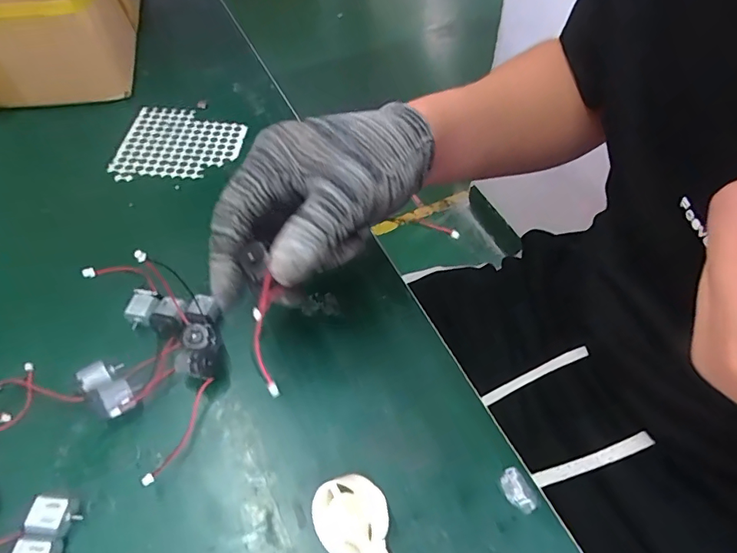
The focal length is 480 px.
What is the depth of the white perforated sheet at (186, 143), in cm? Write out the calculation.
Edge pixels: (119, 144), (243, 143)
Real span ≈ 11.2 cm
Span in the image = √((243 - 119)² + (144 - 143)²) = 124 px
Depth = focal length × real span / span in the image = 480 × 11.2 / 124 = 43.4 cm
